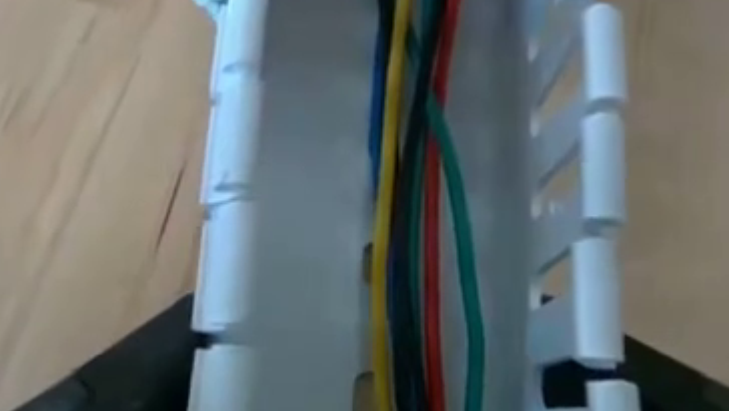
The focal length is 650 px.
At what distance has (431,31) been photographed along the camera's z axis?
101 millimetres

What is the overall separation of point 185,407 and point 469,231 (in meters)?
0.046

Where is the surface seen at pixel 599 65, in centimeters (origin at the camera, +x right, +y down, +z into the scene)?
(2.8, -1.7, 8.2)

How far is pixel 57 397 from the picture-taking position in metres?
0.066

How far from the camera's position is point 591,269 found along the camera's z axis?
0.077m

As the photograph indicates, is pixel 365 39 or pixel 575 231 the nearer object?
pixel 575 231

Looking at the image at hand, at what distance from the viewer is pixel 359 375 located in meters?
0.093

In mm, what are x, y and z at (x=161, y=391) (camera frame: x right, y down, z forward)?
(-23, 21, 70)

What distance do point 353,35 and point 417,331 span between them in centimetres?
4.7

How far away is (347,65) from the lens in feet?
0.335

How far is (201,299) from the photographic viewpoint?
0.227ft

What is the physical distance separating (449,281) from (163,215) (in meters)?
0.044

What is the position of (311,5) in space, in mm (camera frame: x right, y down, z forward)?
(-9, -32, 102)

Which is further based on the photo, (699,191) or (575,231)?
(699,191)

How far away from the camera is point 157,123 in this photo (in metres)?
0.101

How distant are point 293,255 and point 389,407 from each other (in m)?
0.025

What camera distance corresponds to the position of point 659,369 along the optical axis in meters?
0.079

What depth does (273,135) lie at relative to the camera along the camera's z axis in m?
0.097

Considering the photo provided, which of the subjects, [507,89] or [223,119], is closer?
[223,119]

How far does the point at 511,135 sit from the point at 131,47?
6.3cm
